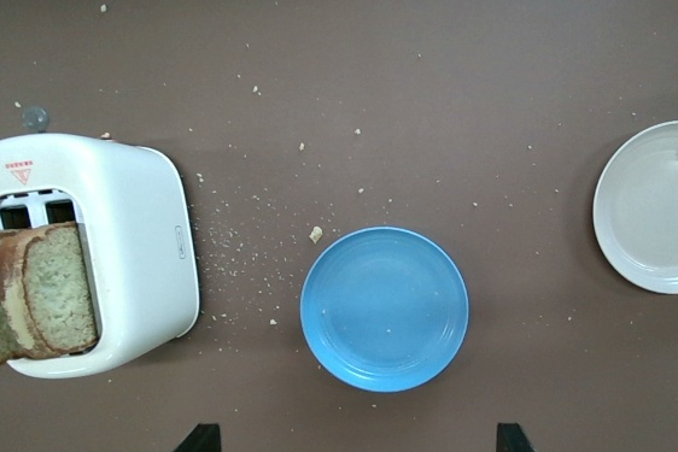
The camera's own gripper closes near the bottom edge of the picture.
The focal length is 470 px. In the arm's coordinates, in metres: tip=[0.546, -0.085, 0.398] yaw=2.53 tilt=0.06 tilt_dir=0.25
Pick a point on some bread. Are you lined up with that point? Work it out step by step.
Bread: at (46, 309)
Where the gripper would land: (394, 266)
Gap right in the picture ≈ -0.267 m
Gap up in the picture ≈ 0.000 m
Picture right, in the arm's axes = (cos(yaw), sin(yaw)) = (cos(2.53), sin(2.53)) = (-0.819, 0.574)
Picture up, in the arm's axes = (-sin(yaw), cos(yaw)) = (-0.574, -0.819)
Move = gap right · picture right + gap up · picture up = -0.267 · (-0.819, 0.574) + 0.000 · (-0.574, -0.819) = (0.219, -0.153) m
Target = tip + move = (0.546, -0.085) + (0.219, -0.153) = (0.765, -0.238) m
Distance to move = √(0.219² + (-0.153)²) = 0.267 m
Lined up (within 0.02 m)? 0.267 ≥ 0.02, so no
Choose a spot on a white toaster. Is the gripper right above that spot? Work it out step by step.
White toaster: at (122, 192)
Where the gripper would land: (394, 266)
Gap right in the picture ≈ -0.247 m
Gap up in the picture ≈ 0.091 m
Picture right, in the arm's axes = (cos(yaw), sin(yaw)) = (cos(2.53), sin(2.53)) = (-0.819, 0.574)
Picture up, in the arm's axes = (-sin(yaw), cos(yaw)) = (-0.574, -0.819)
Move = gap right · picture right + gap up · picture up = -0.247 · (-0.819, 0.574) + 0.091 · (-0.574, -0.819) = (0.150, -0.216) m
Target = tip + move = (0.546, -0.085) + (0.150, -0.216) = (0.696, -0.301) m
Distance to move = √(0.150² + (-0.216)²) = 0.263 m
Lined up (within 0.02 m)? 0.263 ≥ 0.02, so no
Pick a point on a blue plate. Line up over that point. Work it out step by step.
Blue plate: at (384, 300)
Where the gripper would land: (394, 266)
Gap right in the picture ≈ -0.013 m
Gap up in the picture ≈ -0.042 m
Picture right, in the arm's axes = (cos(yaw), sin(yaw)) = (cos(2.53), sin(2.53)) = (-0.819, 0.574)
Picture up, in the arm's axes = (-sin(yaw), cos(yaw)) = (-0.574, -0.819)
Move = gap right · picture right + gap up · picture up = -0.013 · (-0.819, 0.574) + (-0.042) · (-0.574, -0.819) = (0.035, 0.027) m
Target = tip + move = (0.546, -0.085) + (0.035, 0.027) = (0.581, -0.058) m
Distance to move = √(0.035² + 0.027²) = 0.044 m
Already lined up (within 0.02 m)? 0.044 ≥ 0.02, so no
